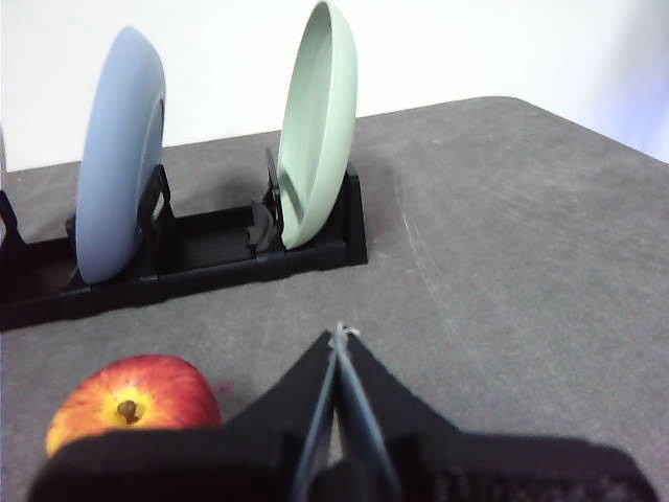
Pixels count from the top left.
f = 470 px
Comparing how far the surface at (567, 30) and the surface at (423, 428) are from the camera, the nearer is the surface at (423, 428).
Looking through the camera, the surface at (450, 198) is about 48.6 centimetres away.
The surface at (509, 163) is at a depth of 54.4 centimetres.
